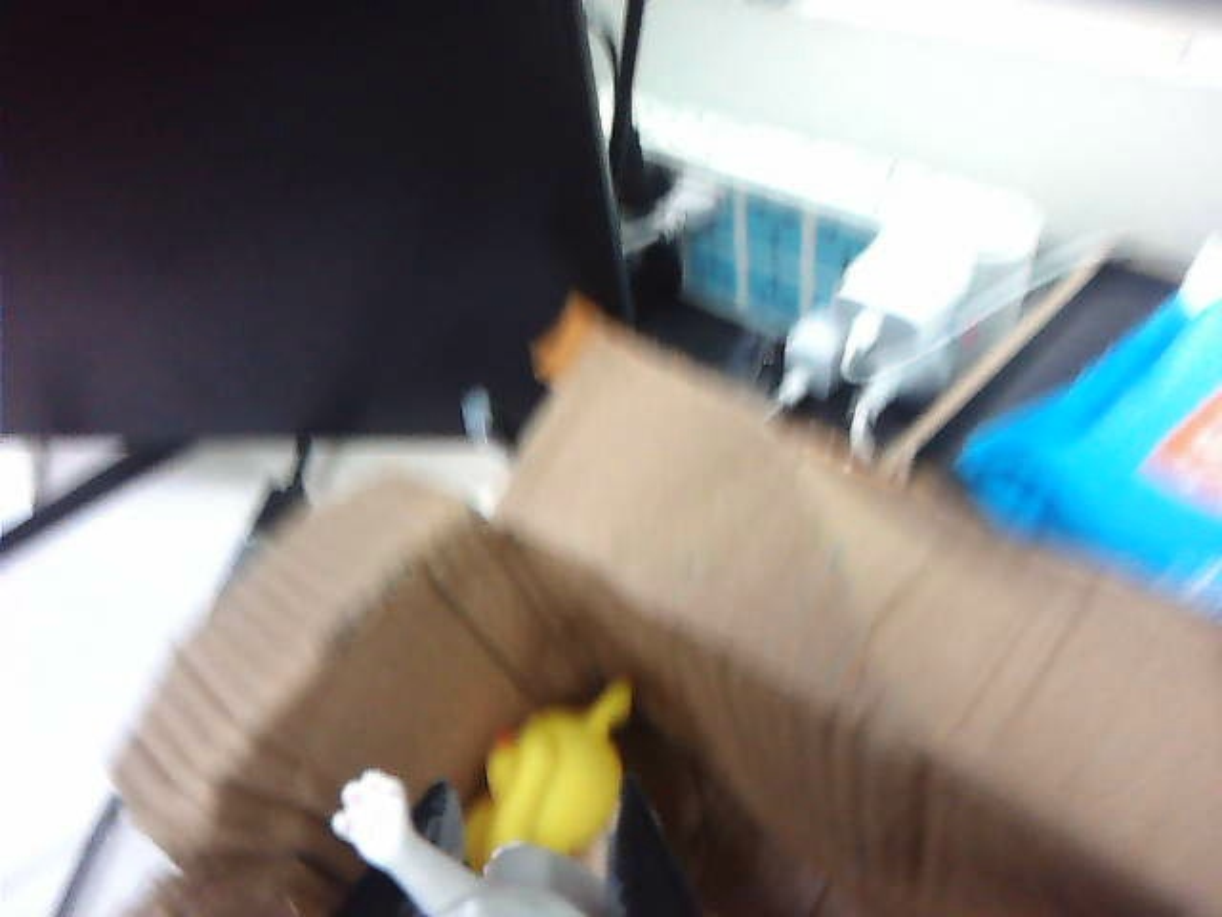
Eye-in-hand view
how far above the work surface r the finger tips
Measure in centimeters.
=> 20.7 centimetres
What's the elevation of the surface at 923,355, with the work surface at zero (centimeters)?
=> 4.6 centimetres
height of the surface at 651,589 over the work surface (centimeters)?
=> 14.5 centimetres
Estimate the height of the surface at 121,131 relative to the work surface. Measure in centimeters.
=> 19.9 centimetres
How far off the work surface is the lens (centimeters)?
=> 29.8 centimetres
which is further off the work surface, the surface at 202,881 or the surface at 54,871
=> the surface at 202,881
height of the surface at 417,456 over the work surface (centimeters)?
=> 0.0 centimetres
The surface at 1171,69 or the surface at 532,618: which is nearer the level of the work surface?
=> the surface at 532,618
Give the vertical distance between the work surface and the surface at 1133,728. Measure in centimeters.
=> 15.5 centimetres
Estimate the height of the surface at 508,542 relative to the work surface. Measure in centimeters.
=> 13.7 centimetres
